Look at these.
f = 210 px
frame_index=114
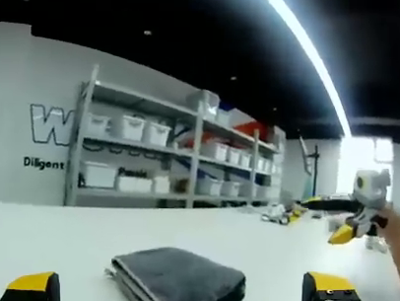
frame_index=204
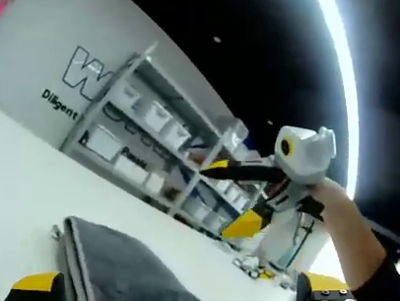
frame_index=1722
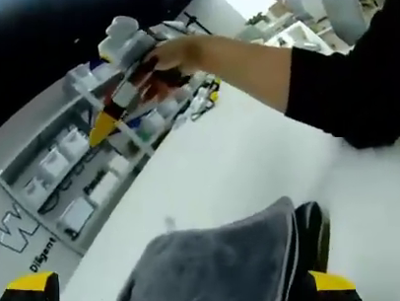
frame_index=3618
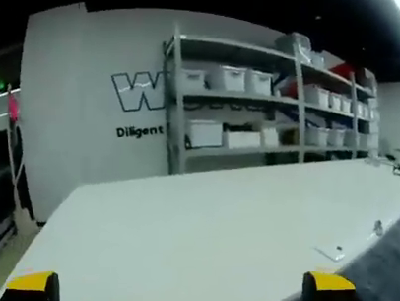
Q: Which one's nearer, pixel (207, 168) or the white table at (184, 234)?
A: The white table at (184, 234).
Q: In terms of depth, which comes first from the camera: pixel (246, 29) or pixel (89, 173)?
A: Pixel (89, 173).
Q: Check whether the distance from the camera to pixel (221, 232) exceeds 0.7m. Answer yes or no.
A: No.
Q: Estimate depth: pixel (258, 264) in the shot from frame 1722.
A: 0.18m.
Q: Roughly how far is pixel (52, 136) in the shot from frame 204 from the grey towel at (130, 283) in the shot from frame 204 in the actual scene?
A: 2.51m.
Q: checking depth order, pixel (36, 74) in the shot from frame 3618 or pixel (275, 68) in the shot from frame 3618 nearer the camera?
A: Pixel (36, 74) in the shot from frame 3618.
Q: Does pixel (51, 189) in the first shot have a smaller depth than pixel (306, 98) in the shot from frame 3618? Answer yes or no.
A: Yes.
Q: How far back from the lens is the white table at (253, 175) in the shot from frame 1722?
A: 0.37m.
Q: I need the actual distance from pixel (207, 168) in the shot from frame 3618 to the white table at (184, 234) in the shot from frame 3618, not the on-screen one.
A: 2.27m.
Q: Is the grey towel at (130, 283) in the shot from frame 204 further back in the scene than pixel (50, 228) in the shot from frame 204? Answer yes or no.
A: No.
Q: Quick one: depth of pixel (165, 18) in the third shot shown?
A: 4.63m.
